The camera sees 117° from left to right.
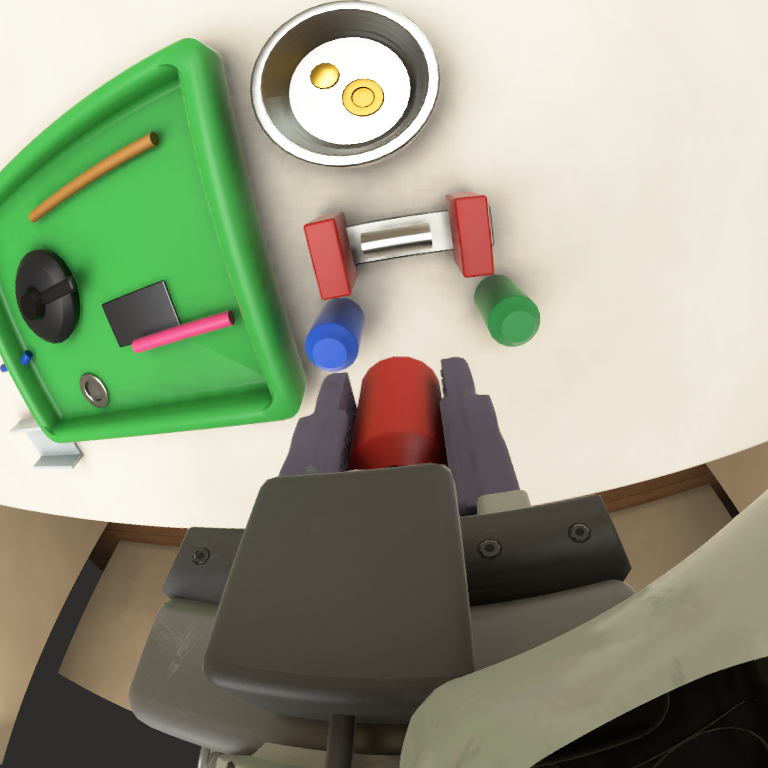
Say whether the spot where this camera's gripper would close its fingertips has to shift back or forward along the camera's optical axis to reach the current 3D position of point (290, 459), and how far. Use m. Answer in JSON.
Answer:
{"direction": "back", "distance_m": 0.048}

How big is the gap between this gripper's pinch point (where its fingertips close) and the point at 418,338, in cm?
14.1

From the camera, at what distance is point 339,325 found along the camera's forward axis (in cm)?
23.3

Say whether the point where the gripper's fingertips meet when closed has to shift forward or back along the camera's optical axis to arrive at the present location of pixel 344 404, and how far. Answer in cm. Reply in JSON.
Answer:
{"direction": "back", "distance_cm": 1.9}

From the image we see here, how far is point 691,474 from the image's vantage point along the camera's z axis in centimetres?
138.5

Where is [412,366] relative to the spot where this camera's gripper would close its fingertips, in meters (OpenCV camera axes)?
(0.005, -0.011, -0.006)

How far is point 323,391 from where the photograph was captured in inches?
5.58

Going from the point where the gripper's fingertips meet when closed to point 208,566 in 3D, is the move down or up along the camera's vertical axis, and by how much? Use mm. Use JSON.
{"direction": "down", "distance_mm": 35}

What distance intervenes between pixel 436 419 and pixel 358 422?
2.8cm

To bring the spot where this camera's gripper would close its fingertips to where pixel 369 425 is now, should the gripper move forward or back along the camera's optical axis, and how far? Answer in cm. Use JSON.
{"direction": "back", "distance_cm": 3.5}

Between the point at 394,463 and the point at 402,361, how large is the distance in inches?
2.11

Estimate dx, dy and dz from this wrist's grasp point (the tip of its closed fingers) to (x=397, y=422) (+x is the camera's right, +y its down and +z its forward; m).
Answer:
(-0.002, 0.008, -0.039)

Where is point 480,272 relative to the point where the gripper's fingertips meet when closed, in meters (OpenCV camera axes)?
(0.053, -0.072, 0.059)

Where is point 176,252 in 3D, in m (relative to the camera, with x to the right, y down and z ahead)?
(-0.158, -0.100, 0.244)

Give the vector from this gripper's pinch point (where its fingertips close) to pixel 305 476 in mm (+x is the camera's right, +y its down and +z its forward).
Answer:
(-19, 11, -101)

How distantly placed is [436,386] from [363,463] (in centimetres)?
5.0

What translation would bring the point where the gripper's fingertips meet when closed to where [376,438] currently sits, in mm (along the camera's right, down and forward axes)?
(-9, 13, -42)

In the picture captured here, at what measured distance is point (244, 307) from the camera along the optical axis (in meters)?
0.239

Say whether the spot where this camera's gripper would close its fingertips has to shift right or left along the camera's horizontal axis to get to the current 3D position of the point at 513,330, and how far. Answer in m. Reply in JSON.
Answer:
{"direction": "right", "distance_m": 0.074}

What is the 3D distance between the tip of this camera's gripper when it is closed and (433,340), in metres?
0.143
